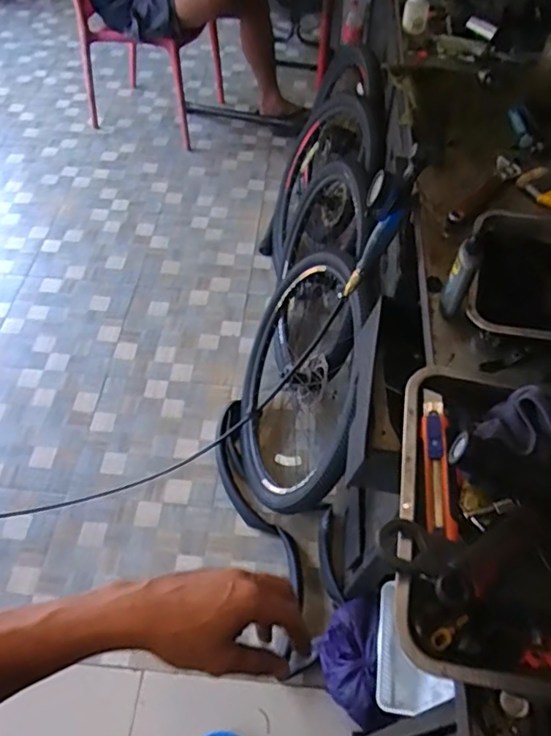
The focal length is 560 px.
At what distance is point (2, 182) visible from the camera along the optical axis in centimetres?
229.0

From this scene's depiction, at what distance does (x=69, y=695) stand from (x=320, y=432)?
87.9 cm

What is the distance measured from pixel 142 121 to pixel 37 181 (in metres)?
0.590

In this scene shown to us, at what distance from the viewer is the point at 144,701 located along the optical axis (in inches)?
48.29

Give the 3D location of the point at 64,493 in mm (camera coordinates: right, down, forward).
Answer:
(-572, 340, 1525)

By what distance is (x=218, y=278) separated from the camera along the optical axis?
2.011m

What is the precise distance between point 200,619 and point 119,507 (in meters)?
1.128

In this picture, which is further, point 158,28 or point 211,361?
point 158,28

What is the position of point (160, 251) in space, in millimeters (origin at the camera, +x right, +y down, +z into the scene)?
(-430, -435, 2098)

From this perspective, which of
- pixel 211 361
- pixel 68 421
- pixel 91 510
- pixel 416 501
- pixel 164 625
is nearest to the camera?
pixel 164 625

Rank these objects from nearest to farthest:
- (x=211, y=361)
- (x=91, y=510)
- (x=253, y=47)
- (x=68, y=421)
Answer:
(x=91, y=510)
(x=68, y=421)
(x=211, y=361)
(x=253, y=47)

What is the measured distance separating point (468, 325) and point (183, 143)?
7.048 ft

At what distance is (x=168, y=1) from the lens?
1990mm

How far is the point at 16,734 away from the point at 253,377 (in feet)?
3.245

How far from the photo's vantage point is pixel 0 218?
2127 millimetres

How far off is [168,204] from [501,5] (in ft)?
4.457

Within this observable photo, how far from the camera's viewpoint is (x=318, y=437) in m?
1.631

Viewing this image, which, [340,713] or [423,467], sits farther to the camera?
[340,713]

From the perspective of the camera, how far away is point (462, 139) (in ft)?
3.495

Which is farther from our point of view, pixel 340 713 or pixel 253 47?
pixel 253 47

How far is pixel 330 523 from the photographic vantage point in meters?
1.465

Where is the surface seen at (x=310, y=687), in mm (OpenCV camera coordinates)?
(76, 703, 1238)

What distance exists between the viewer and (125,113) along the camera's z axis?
259.9cm
